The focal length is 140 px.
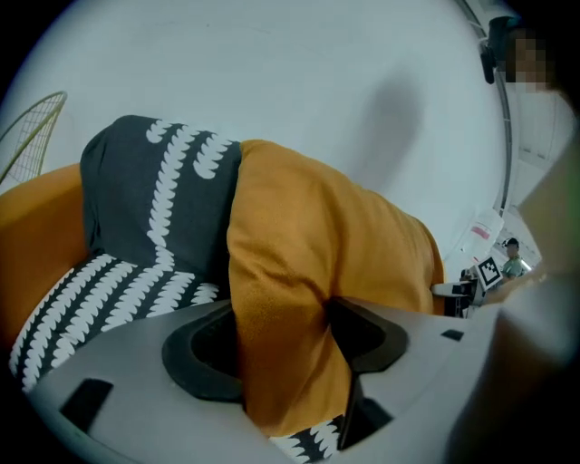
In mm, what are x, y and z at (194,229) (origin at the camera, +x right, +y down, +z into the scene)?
(-185, 1, 227)

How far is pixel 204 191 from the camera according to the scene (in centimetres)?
21.9

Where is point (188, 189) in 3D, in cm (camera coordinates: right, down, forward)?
(-18.6, -7.1, 20.8)

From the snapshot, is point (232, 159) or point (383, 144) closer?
point (232, 159)

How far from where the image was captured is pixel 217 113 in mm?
215

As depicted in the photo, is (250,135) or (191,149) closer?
(191,149)

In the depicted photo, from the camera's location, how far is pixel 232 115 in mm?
225

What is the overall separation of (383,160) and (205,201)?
0.46 meters

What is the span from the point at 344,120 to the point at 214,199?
34.1cm

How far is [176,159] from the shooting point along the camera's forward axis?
0.19 metres

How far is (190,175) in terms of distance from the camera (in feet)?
0.67

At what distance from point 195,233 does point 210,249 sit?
0.142 feet

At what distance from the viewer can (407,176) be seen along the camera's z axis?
0.37 m

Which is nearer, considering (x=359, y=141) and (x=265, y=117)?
(x=265, y=117)

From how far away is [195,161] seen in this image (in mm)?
202

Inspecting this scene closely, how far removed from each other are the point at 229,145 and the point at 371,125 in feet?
1.14

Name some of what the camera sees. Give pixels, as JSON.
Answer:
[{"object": "orange fabric", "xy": [309, 246]}]

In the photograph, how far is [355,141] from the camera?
296 mm
